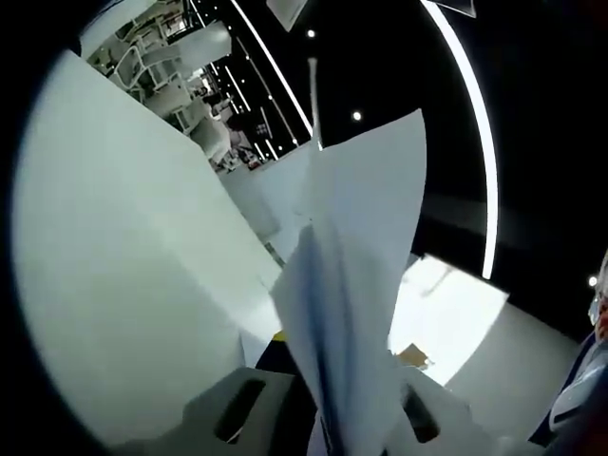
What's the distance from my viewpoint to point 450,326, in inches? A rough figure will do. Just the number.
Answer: 80
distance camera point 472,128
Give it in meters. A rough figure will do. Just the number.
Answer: 1.53
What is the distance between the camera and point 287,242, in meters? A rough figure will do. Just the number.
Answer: 1.45
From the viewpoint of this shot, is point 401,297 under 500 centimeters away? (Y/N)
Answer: Y
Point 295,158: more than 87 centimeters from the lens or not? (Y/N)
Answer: Y
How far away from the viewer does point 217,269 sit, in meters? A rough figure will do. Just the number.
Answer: 0.25
